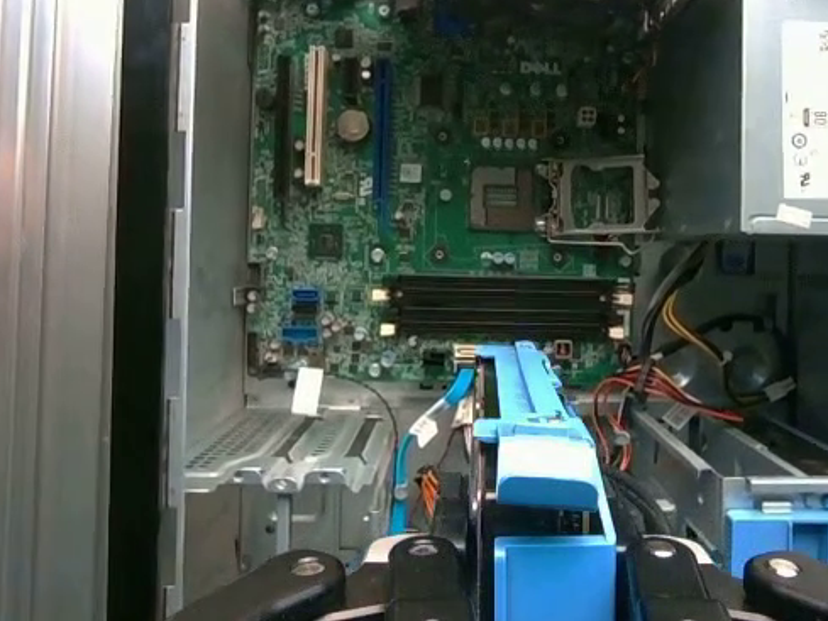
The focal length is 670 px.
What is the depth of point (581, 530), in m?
0.125
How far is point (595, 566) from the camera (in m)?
0.116
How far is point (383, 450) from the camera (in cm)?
34.6
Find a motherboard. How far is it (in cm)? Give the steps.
Pixel: (451, 186)
Edges: (250, 186), (653, 198)
Apparent span = sqrt((653 - 250)^2 + (198 - 186)^2) = 403 px
True span: about 25.0 cm
Depth = focal length * true span / apparent span = 670 * 25.0 / 403 = 41.6 cm
